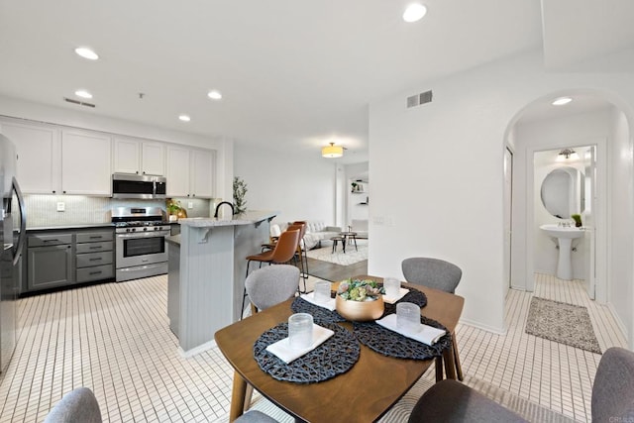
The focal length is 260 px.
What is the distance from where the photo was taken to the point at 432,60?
2.52 m

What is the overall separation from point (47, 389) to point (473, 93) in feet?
14.3

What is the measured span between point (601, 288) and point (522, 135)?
2.31 meters

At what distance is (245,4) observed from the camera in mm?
1859

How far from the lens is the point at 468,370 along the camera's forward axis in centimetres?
202

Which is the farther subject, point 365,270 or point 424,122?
point 365,270

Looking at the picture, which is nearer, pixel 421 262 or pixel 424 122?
pixel 421 262

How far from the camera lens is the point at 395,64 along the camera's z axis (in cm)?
261

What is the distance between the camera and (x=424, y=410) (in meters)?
1.01

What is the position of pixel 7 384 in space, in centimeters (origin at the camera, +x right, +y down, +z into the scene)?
(-220, 123, 183)

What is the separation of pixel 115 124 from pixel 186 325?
3.85 meters

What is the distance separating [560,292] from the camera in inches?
145

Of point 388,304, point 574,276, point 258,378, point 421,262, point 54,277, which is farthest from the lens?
point 574,276

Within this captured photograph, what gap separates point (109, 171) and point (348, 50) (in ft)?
13.9

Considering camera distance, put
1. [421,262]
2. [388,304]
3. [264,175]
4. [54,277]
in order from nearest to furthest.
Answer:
[388,304] → [421,262] → [54,277] → [264,175]

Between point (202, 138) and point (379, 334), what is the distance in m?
5.30

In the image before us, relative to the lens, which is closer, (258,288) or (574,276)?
(258,288)

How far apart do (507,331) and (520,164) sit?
2.62 meters

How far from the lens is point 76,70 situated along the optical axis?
2.76 m

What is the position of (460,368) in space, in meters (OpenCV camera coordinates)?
(1.04, 1.14, 1.87)

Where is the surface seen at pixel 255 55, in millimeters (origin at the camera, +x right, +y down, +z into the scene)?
(-603, -1515, 2500)

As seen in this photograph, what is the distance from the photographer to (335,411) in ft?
2.41

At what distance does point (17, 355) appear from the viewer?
7.12 ft
